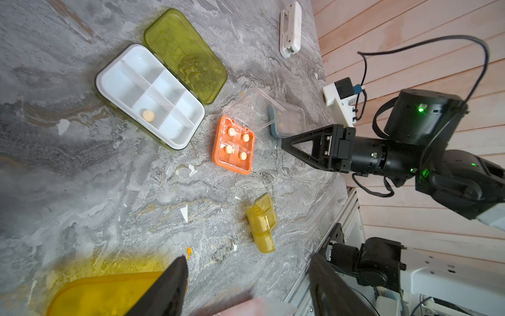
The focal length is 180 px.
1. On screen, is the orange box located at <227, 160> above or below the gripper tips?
The orange box located at <227, 160> appears above the gripper tips in the image.
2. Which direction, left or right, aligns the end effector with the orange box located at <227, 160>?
Hmm, left.
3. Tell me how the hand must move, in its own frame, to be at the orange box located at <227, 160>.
It's 29 mm to the left, 20 mm down and 154 mm forward in the gripper's frame.
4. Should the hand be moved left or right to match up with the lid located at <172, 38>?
Looks like left.
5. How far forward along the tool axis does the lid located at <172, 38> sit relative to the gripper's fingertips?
194 mm more.
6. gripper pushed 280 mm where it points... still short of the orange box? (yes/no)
No.
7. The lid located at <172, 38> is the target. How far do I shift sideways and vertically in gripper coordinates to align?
The sideways and vertical offset from the gripper's axis to the lid located at <172, 38> is 92 mm to the left and 116 mm up.
